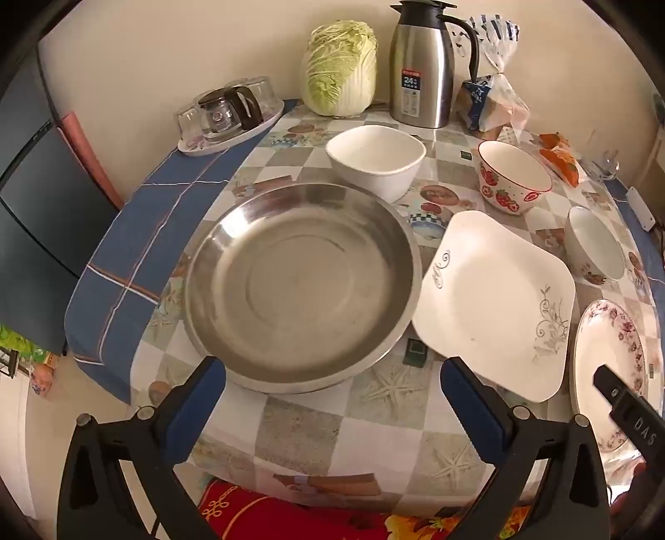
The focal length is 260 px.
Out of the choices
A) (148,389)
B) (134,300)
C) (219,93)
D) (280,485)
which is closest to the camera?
(280,485)

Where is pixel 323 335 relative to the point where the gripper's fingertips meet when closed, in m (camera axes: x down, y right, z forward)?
(0.010, -0.007, 0.094)

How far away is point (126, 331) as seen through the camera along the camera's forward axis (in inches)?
9.73

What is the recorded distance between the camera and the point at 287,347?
221 mm

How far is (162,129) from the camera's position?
2.115 ft

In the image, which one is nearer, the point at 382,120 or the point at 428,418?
the point at 428,418

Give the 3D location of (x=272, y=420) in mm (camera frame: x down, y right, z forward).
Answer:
(114, -49, 189)

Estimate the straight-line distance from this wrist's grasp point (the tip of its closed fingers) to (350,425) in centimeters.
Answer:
9.5

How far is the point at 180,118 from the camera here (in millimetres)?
412

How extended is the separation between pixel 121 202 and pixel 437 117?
161.4 centimetres

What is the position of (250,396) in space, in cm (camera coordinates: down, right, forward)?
(9.7, -7.1, 20.1)

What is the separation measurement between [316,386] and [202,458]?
0.459ft

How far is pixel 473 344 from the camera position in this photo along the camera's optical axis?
19.5 centimetres

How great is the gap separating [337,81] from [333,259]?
0.34 m

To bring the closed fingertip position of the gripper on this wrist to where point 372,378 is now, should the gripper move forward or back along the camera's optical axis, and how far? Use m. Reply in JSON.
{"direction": "forward", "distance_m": 0.070}

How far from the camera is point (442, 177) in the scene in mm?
316

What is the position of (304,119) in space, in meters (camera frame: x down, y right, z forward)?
(-0.345, -0.056, 0.446)

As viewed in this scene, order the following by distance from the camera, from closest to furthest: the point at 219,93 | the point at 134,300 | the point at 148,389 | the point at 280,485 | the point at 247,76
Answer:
the point at 280,485, the point at 148,389, the point at 134,300, the point at 219,93, the point at 247,76

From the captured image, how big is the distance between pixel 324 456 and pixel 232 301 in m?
0.17

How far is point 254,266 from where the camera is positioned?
27.1cm

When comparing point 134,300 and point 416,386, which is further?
point 134,300

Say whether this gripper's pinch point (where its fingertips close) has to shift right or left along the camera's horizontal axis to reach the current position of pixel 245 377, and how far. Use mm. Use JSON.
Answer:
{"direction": "left", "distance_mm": 67}

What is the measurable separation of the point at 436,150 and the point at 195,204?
0.40 m

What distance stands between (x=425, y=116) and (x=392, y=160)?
0.18 meters

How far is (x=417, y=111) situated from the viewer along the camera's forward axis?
0.38m

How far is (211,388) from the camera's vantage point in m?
0.09

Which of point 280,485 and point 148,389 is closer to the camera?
point 280,485
